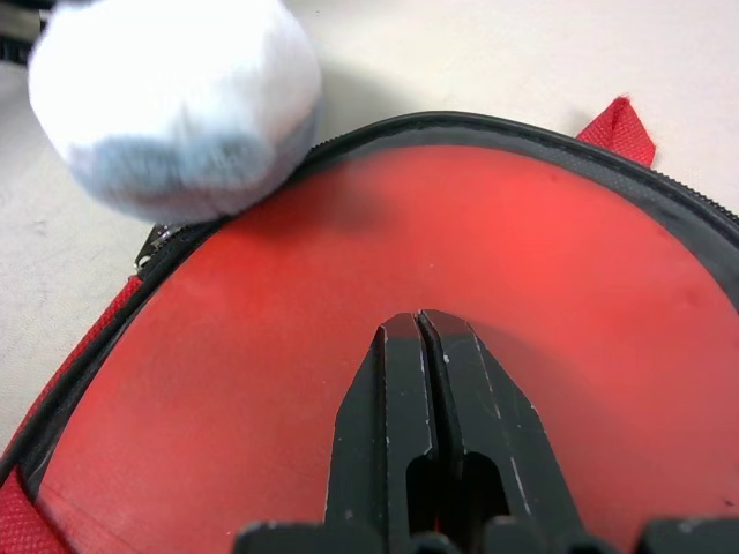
Query: Let me know the depth of the spot at (609, 55). Measure in cm. Digits only.
Result: 16.3
Query: What's the camera depth reading for the spot at (73, 403), in cm? Digits only.
Result: 10.9
Query: So how far is the spot at (292, 464) from the spot at (594, 397), in cm? Digits only.
Result: 6.3
Query: What distance separates the spot at (693, 27) from the camera, in cm? Digits only.
Result: 16.5
Query: Which one is less deep in the scene, the spot at (292, 464) or the spot at (254, 278)?
Result: spot at (292, 464)
Query: Depth reading at the spot at (695, 405), in cm? Digits only.
Result: 8.9
Query: Camera-to-spot at (594, 397) range, in cm? Digits only.
Result: 9.2
